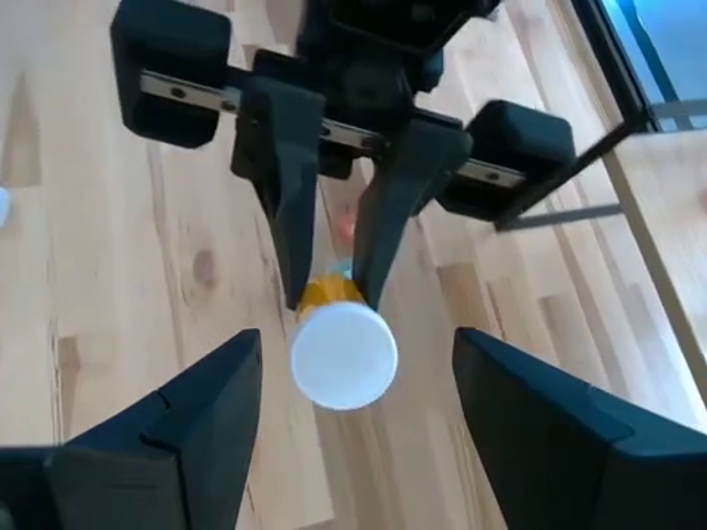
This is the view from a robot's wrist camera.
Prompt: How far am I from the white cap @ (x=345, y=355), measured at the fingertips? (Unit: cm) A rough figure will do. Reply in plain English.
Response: My estimate: 1 cm.

